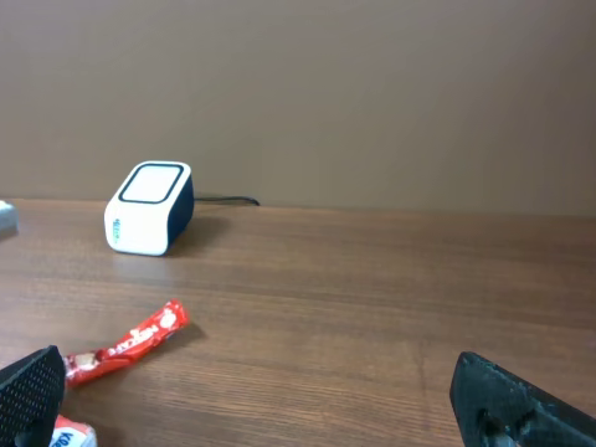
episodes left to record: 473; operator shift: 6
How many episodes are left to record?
473 episodes
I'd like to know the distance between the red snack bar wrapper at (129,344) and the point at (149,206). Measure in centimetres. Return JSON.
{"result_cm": 19.5}
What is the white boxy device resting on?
A brown wooden table
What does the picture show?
A wooden table with a small white and dark blue device, red-and-white packaged items at the left, and two black gripper fingers at the lower edges.
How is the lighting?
The lighting is soft and somewhat dim, with the right side darker than the left.
